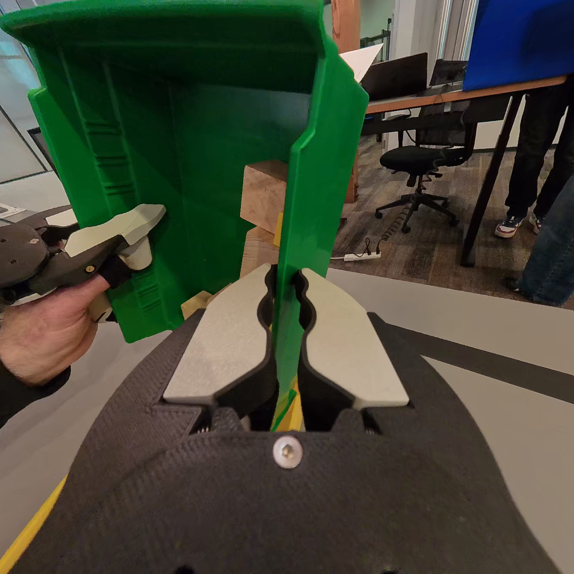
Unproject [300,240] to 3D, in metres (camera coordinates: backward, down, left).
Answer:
(-0.125, -0.024, -0.007)

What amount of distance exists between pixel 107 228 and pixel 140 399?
0.678ft

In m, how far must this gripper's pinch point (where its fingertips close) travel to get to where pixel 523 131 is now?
2.188

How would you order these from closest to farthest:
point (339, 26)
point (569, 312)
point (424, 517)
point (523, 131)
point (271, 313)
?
point (424, 517) < point (271, 313) < point (569, 312) < point (523, 131) < point (339, 26)

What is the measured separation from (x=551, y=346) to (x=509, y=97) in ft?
4.072

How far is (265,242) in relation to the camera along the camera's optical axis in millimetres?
170

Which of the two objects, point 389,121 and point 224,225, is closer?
point 224,225

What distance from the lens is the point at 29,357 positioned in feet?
0.694

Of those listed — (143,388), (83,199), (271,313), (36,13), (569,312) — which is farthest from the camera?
(569,312)

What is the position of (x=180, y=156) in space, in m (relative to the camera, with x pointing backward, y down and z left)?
(-0.241, -0.131, 0.106)

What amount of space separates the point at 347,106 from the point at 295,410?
11.21 inches

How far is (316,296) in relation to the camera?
0.101 metres

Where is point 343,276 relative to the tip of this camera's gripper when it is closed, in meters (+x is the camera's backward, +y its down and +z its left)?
(-0.450, -0.016, -0.139)

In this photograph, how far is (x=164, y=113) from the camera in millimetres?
221

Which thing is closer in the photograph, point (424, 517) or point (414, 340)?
point (424, 517)

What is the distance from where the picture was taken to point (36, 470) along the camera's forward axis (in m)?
0.352

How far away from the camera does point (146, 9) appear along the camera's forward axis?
104mm

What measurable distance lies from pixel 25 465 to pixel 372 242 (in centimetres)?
209.3

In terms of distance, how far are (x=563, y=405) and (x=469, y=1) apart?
4269 mm

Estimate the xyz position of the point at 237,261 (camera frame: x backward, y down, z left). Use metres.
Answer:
(-0.260, -0.028, 0.053)

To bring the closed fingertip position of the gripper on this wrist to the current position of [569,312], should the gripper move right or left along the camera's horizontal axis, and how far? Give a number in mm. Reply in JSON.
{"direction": "right", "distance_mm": 480}

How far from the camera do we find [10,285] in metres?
0.174

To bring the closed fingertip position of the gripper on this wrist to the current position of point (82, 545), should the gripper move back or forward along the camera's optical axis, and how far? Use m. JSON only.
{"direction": "back", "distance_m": 0.106}

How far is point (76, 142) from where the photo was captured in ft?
0.608

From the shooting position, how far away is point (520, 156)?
153.3cm

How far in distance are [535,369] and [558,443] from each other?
0.102 meters

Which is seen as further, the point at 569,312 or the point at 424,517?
the point at 569,312
